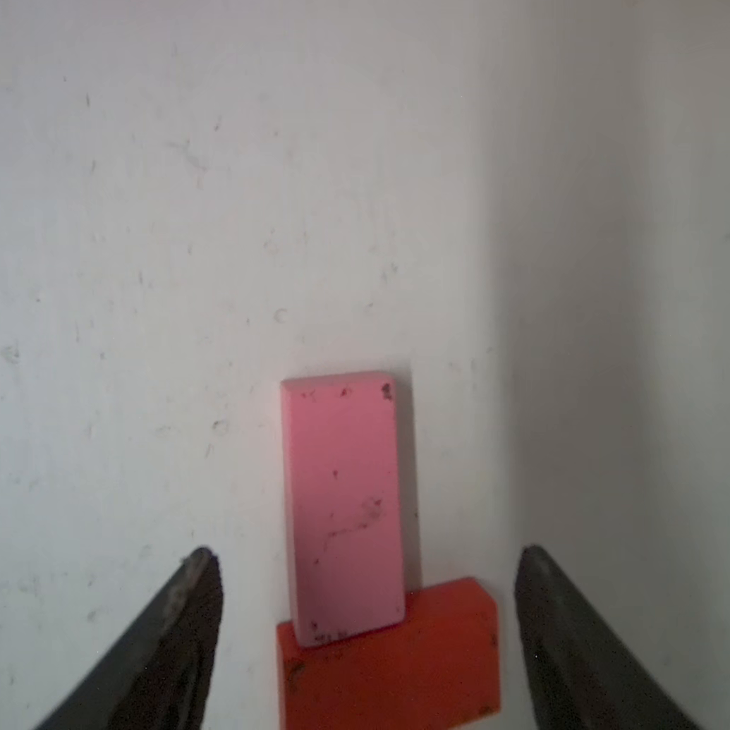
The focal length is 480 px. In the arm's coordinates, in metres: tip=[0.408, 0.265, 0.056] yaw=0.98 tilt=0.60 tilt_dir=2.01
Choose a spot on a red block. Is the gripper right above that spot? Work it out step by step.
Red block: at (412, 675)
Spot straight below the gripper: (338, 521)
Offset right in the picture ~ 0.020 m
Offset up in the picture ~ -0.039 m
Picture right, in the arm's axes = (cos(yaw), sin(yaw)) = (cos(0.98), sin(0.98)) = (0.557, 0.830)
Picture up, in the arm's axes = (-sin(yaw), cos(yaw)) = (-0.830, 0.557)
Move = offset right * picture right + offset up * picture up = 0.020 * (0.557, 0.830) + (-0.039) * (-0.830, 0.557) = (0.044, -0.005) m
Goal = tip + move = (0.408, 0.265) + (0.044, -0.005) = (0.452, 0.260) m
Length of the move = sqrt(0.044**2 + (-0.005)**2) = 0.044 m
Lined up (within 0.02 m)? 0.044 >= 0.02, so no
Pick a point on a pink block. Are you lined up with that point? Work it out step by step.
Pink block: at (347, 584)
Spot straight below the gripper: (338, 521)
Offset right in the picture ~ 0.003 m
Offset up in the picture ~ -0.015 m
Picture right, in the arm's axes = (cos(yaw), sin(yaw)) = (cos(0.98), sin(0.98)) = (0.557, 0.830)
Picture up, in the arm's axes = (-sin(yaw), cos(yaw)) = (-0.830, 0.557)
Move = offset right * picture right + offset up * picture up = 0.003 * (0.557, 0.830) + (-0.015) * (-0.830, 0.557) = (0.014, -0.006) m
Goal = tip + move = (0.408, 0.265) + (0.014, -0.006) = (0.422, 0.259) m
Length of the move = sqrt(0.014**2 + (-0.006)**2) = 0.015 m
Lined up (within 0.02 m)? 0.015 < 0.02, so yes
